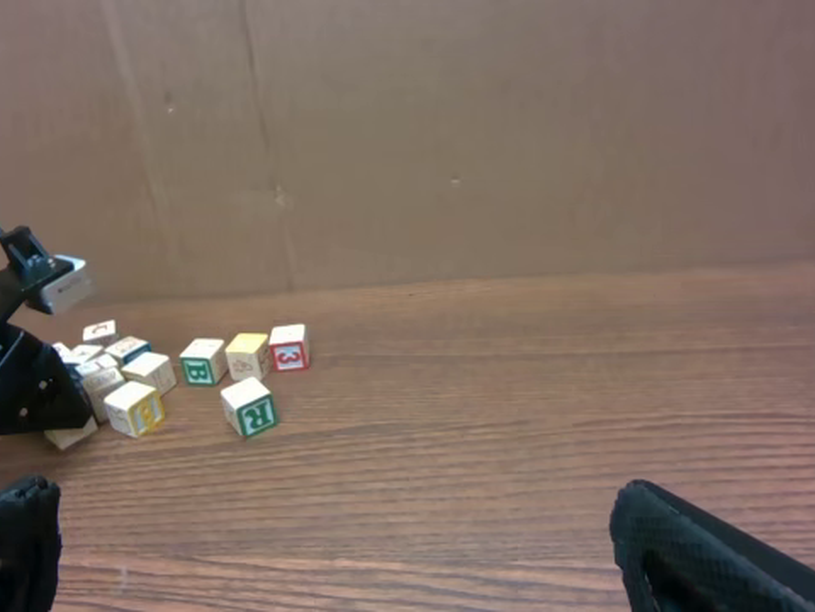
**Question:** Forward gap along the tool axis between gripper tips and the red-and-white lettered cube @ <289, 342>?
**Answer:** 35.2 cm.

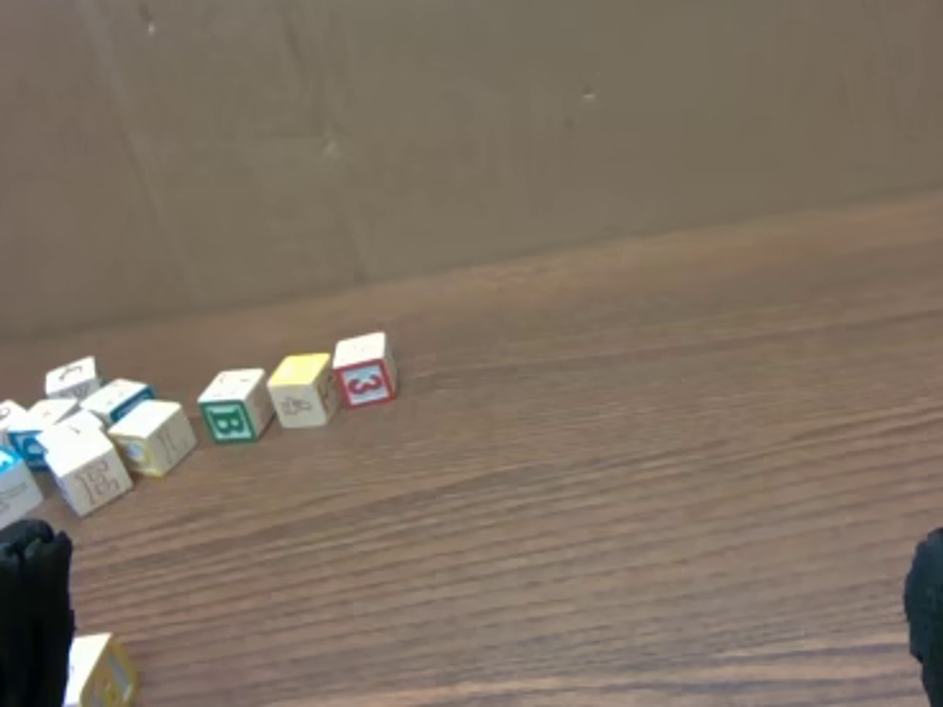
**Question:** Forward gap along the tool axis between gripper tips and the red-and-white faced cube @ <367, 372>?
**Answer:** 33.8 cm.

